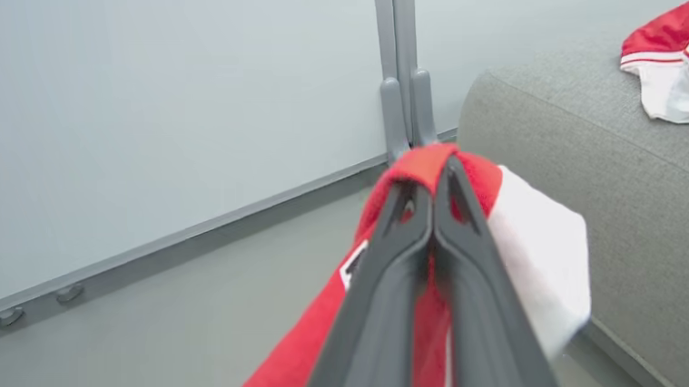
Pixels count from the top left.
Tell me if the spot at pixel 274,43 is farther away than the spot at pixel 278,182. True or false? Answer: false
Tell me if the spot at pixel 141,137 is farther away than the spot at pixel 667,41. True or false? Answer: true
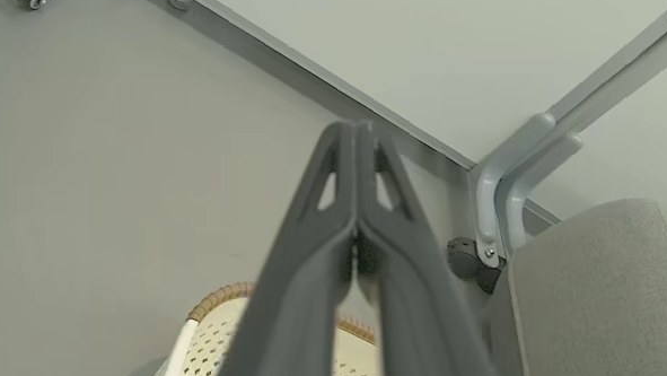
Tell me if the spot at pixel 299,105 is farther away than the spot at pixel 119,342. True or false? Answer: true
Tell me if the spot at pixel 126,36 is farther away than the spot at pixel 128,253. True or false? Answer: true
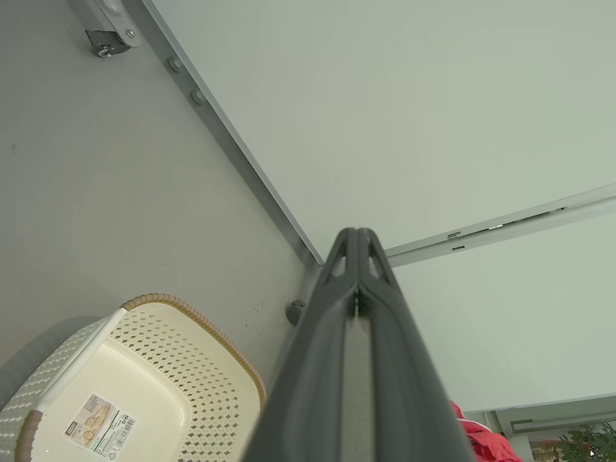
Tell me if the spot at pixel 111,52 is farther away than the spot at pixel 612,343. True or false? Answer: false
